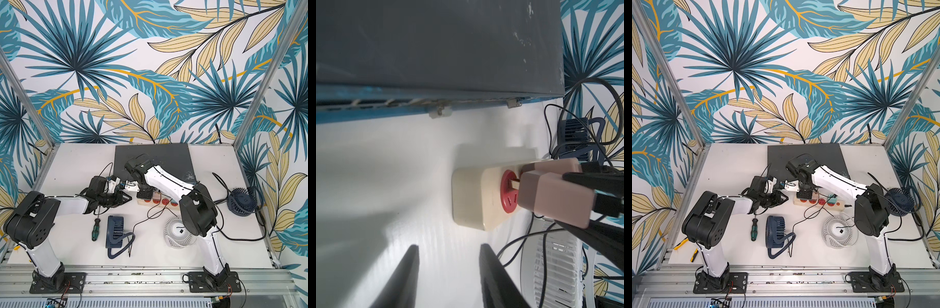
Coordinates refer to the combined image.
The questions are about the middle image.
(1) How far forward until the jaws are level with the red socket @ (507,196)? Report lengths in mm.
Solution: Around 58 millimeters forward.
(2) How far forward until the jaws are level with the pinkish plug block @ (554,198)? Report lengths in mm.
Solution: Around 31 millimeters forward.
(3) lateral/vertical alignment correction for the pinkish plug block @ (554,198)
Report lengths in mm.
Solution: Roughly 73 millimeters to the right and 8 millimeters up.
(4) Please say whether the red socket @ (507,196) lies to the right of the robot's hand. Write 1 for yes and 0 for no.
Solution: 1
